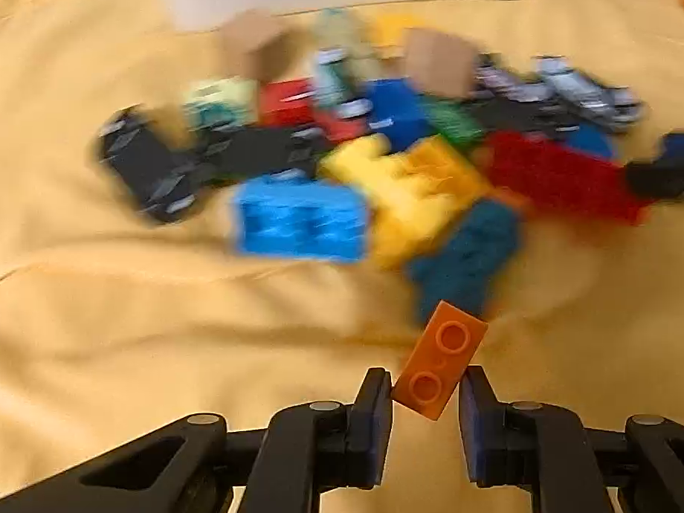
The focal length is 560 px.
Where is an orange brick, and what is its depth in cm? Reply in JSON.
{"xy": [451, 337], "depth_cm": 15.2}
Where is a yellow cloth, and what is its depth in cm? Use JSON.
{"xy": [13, 326], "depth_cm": 16.9}
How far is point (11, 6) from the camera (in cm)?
26.1
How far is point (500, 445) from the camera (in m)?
0.100
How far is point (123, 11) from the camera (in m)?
0.274
